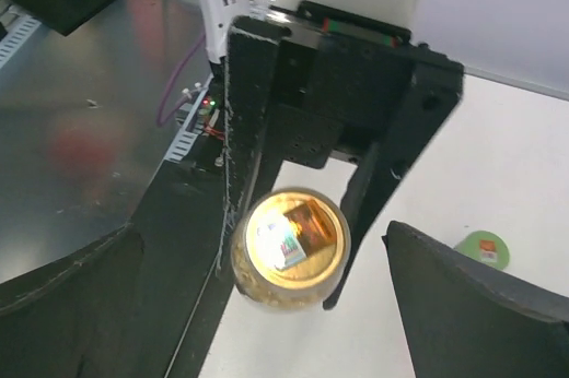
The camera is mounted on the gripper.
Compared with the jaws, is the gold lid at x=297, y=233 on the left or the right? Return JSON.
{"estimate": "right"}
